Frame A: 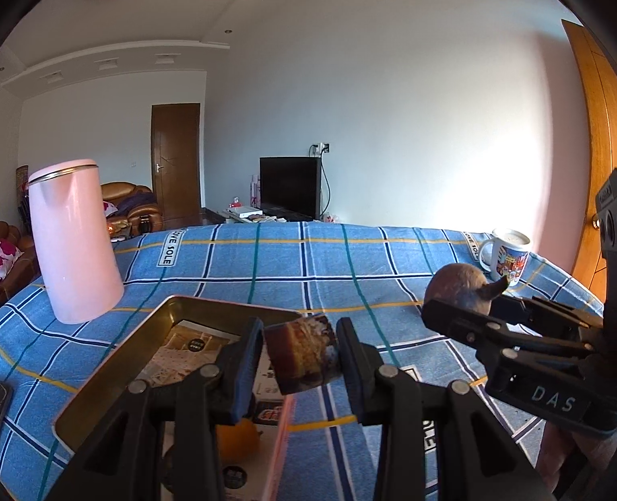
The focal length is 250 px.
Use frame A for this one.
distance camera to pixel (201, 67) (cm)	309.6
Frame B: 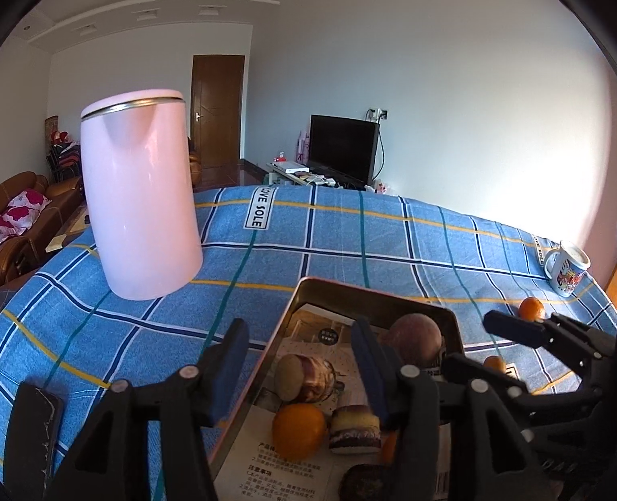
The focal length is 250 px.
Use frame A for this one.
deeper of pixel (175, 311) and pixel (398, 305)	pixel (398, 305)
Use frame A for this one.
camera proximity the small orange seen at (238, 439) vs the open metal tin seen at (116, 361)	small orange
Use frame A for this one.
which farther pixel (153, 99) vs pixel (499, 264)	pixel (153, 99)
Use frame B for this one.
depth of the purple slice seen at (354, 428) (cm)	11.6
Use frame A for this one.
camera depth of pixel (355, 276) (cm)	38.5
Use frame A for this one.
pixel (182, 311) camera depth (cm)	24.2
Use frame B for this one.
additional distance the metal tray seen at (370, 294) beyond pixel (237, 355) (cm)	11.8
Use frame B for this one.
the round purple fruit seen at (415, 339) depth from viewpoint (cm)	15.6
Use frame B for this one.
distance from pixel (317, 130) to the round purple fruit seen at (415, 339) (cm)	204.3
